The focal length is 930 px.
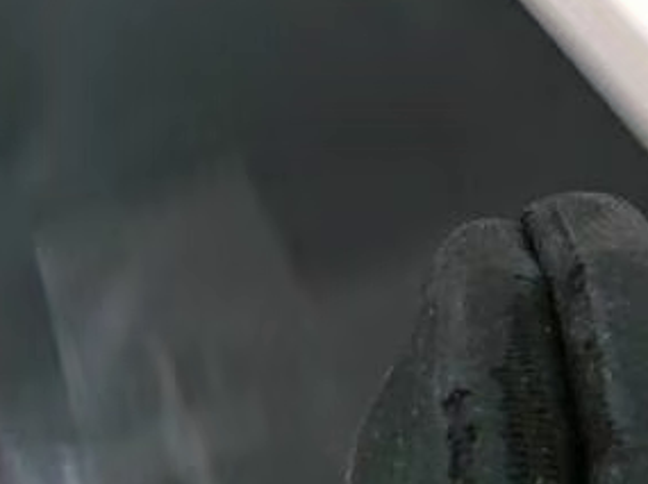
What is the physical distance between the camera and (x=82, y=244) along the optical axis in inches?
10.94

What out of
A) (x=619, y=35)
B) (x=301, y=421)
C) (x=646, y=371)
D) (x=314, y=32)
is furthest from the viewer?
(x=314, y=32)

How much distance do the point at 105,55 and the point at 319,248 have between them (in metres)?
0.13

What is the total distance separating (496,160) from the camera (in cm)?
28.3

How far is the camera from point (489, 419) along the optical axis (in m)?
0.06

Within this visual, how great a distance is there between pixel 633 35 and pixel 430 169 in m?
0.07

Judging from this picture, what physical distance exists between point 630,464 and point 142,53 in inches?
12.22

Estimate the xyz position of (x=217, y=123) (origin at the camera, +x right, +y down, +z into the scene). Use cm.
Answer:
(-3.4, -3.9, 31.1)

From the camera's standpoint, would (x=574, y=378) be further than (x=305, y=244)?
No

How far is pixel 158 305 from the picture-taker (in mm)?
257

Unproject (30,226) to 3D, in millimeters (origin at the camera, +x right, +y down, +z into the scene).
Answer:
(-83, -5, 285)

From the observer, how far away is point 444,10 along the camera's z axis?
1.133ft

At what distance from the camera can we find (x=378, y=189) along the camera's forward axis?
0.920 feet

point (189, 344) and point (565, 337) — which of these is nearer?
point (565, 337)

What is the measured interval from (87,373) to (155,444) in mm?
29

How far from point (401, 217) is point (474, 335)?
0.20m

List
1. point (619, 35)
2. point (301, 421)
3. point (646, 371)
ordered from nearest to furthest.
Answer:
point (646, 371), point (301, 421), point (619, 35)

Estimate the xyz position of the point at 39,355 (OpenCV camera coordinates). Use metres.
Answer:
(-0.069, 0.028, 0.250)

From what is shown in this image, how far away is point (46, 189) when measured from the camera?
0.971 feet

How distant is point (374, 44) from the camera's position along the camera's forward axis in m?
0.34

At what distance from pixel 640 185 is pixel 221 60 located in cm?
15.6

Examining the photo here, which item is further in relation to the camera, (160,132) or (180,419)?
(160,132)

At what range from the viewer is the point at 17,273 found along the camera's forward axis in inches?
10.70
